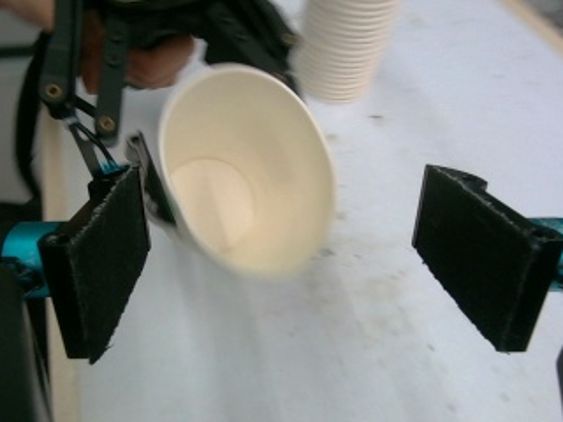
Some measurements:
| estimated depth of point (546, 51) (cm) | 43.9 |
| nearer of point (486, 366) and point (486, 301) | point (486, 301) |
| range to point (294, 294) (cm) | 24.1 |
| lens-to-point (196, 373) distance (cm) | 20.7 |
| camera range to point (58, 123) (cm) | 29.1 |
| point (562, 127) depth value (cm) | 36.8 |
| d(point (546, 51), point (58, 123)) (cm) | 50.0 |
